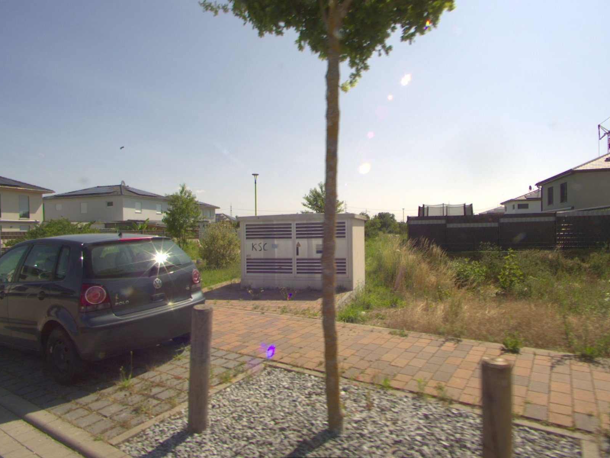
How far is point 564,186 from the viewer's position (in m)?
36.3

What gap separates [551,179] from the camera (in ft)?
136

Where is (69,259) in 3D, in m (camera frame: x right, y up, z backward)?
(-2.42, -0.30, -3.90)

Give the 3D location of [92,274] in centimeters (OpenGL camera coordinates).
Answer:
(-208, -43, -372)

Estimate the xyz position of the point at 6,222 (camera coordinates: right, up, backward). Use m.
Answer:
(-27.05, 0.53, -34.73)

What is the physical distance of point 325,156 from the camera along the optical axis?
7.69ft

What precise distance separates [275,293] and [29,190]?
37801 millimetres

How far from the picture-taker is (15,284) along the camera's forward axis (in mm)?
4433

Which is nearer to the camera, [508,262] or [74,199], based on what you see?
[508,262]

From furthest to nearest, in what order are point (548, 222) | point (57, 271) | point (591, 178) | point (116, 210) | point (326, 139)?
point (116, 210) > point (591, 178) > point (548, 222) > point (57, 271) > point (326, 139)

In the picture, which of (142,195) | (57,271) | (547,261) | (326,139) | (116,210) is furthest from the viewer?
(142,195)

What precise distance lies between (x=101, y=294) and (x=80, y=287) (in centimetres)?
19

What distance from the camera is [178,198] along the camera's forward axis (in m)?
25.2

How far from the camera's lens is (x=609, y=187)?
105 feet

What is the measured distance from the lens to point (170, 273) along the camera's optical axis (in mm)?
4378

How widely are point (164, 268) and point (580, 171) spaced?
38.4 meters

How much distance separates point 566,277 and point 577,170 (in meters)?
25.3

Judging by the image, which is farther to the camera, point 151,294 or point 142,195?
point 142,195

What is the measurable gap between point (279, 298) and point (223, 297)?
130 centimetres

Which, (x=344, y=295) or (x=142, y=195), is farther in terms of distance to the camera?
(x=142, y=195)

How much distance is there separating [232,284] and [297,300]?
286 cm

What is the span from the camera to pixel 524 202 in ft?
203

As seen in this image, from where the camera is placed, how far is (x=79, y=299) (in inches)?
140
